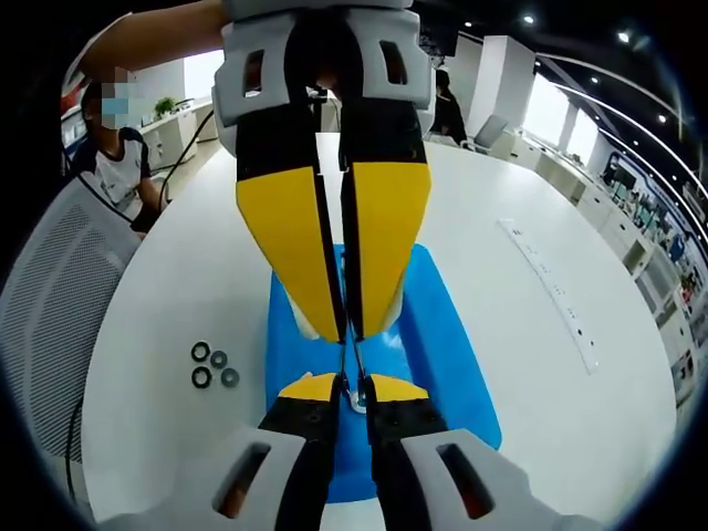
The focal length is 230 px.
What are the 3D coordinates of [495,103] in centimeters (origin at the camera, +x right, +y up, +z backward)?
(224.3, 269.8, -255.4)

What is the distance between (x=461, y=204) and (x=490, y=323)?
24.0 centimetres

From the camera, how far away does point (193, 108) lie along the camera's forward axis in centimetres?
209.4

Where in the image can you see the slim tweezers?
(360, 362)

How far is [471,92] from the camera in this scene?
9.229 feet

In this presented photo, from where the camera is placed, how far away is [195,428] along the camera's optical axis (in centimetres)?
11.1

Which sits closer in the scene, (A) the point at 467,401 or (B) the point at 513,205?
(A) the point at 467,401

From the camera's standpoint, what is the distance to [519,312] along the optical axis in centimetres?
21.4

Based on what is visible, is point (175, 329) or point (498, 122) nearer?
point (175, 329)

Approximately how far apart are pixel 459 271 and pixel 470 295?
35 millimetres

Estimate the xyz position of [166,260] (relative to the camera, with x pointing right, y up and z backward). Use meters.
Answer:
(-0.231, 0.012, -0.216)

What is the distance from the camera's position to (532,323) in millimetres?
205

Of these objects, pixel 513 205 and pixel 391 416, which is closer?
pixel 391 416

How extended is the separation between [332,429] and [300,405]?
0.015 metres

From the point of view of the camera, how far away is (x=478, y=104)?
2.848m

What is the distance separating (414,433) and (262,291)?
183 mm

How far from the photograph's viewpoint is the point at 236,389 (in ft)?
0.461

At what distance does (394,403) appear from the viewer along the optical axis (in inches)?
3.07
